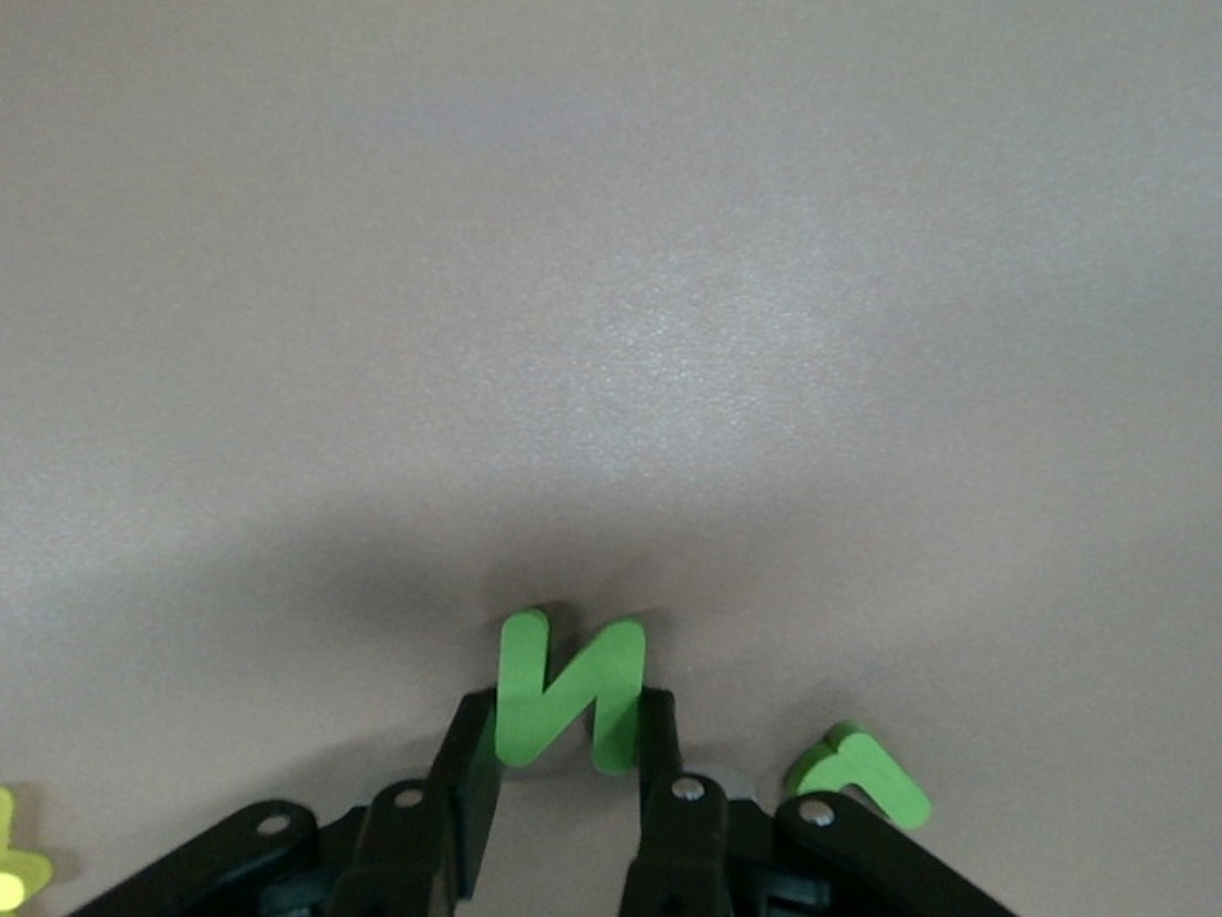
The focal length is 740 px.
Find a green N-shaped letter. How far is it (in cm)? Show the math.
Position in the image: (604, 677)
Edges: (499, 686), (638, 696)
Size in the image = √((638 - 499)² + (696 - 686)²) = 139 px
True size ≈ 2.8 cm
Distance from the camera = focal length × true size / size in the image = 740 × 2.8 / 139 = 14.9 cm
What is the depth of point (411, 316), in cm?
15.3
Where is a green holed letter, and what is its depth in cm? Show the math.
Position in the image: (850, 759)
Edges: (804, 753), (919, 787)
Size in the image = √((919 - 804)² + (787 - 753)²) = 120 px
True size ≈ 2.4 cm
Distance from the camera = focal length × true size / size in the image = 740 × 2.4 / 120 = 14.8 cm
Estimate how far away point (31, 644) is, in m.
0.153
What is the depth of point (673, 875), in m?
0.090
